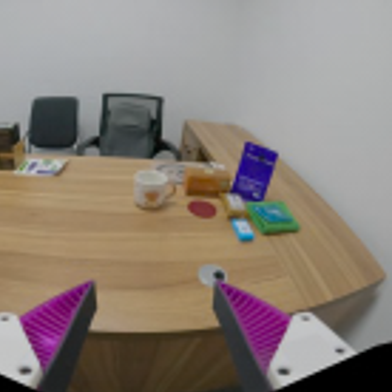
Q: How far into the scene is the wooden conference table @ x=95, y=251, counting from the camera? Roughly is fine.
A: 523 mm
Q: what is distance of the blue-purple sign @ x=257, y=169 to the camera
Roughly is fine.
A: 827 mm
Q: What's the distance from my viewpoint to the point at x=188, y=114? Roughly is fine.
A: 2041 mm
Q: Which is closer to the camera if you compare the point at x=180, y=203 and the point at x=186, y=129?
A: the point at x=180, y=203
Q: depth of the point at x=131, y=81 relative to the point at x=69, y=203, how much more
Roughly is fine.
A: 1117 mm
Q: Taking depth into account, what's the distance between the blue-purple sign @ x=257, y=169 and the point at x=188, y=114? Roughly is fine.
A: 1377 mm
